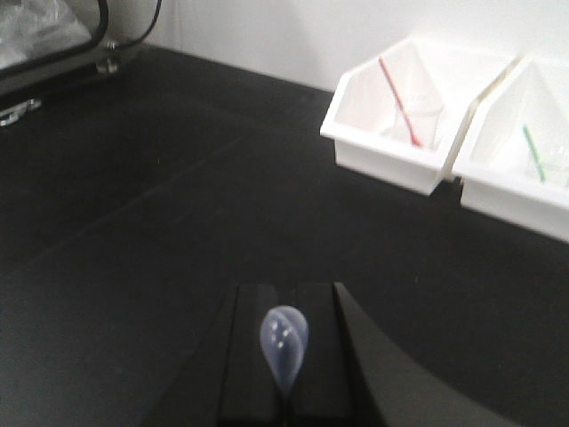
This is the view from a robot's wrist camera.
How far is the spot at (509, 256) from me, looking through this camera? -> Somewhere near 43.0 centimetres.
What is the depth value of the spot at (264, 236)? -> I'd estimate 46.3 centimetres.
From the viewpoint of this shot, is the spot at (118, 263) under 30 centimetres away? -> Nope.
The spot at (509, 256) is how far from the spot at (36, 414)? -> Roughly 42.5 centimetres in a straight line.
